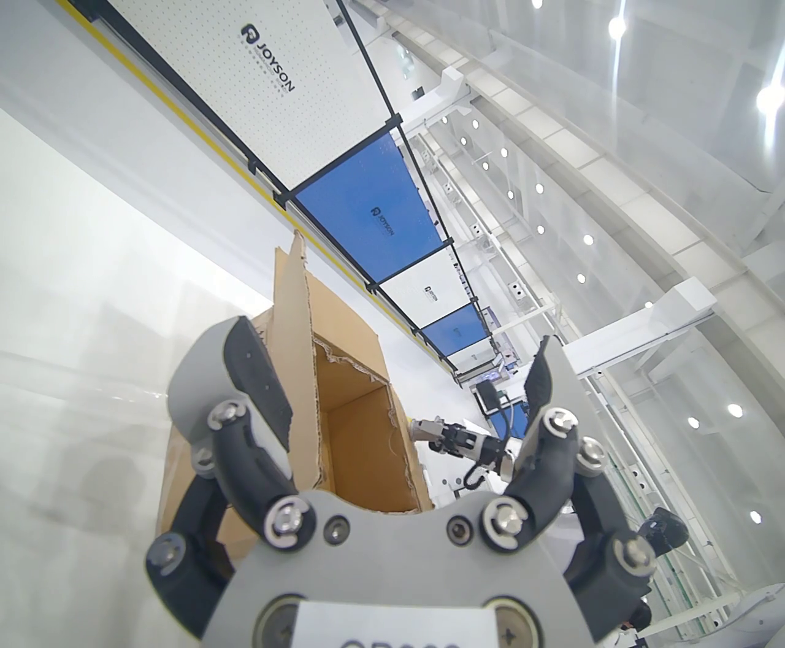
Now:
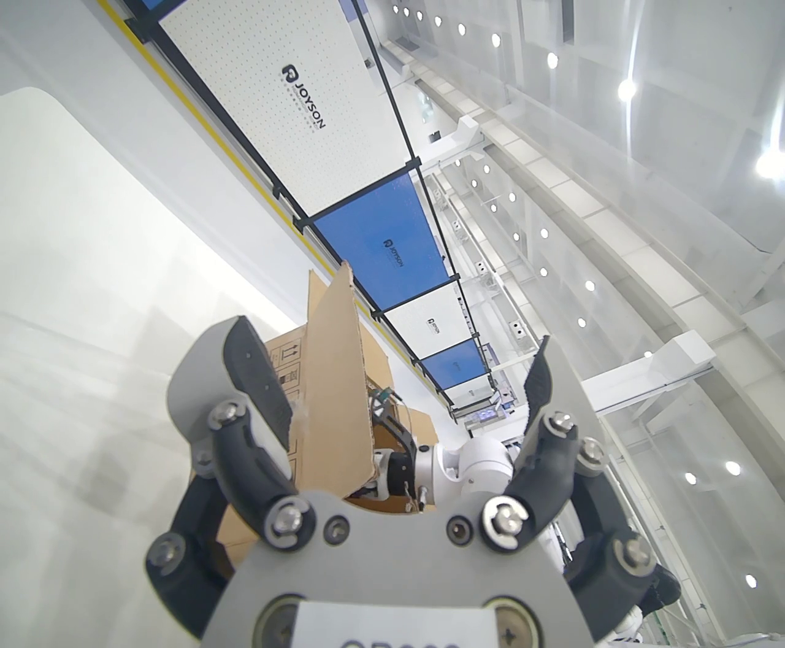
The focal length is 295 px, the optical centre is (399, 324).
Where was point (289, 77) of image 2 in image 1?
[250, 38]
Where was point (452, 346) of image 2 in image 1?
[452, 312]
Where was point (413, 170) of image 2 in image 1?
[395, 130]
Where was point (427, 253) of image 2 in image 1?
[418, 219]
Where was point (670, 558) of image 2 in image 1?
[675, 499]
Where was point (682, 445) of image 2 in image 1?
[684, 392]
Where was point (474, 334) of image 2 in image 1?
[473, 298]
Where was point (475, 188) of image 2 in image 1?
[465, 145]
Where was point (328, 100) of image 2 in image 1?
[294, 59]
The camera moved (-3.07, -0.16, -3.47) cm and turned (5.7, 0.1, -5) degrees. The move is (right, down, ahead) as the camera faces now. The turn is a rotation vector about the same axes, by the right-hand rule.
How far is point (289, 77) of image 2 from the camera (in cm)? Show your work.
Same point in image 1: (250, 38)
Lens distortion: too large to triangulate
Estimated depth ≈ 177.0 cm
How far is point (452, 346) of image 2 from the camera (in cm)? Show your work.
Same point in image 1: (452, 312)
Lens distortion: small
With the camera's turn undone = (452, 312) rotated by (-5.7, -0.1, 5) degrees = (451, 346)
Shift in x = 451 - 452 = -1 px, too small to triangulate
Estimated depth ≈ 445.7 cm
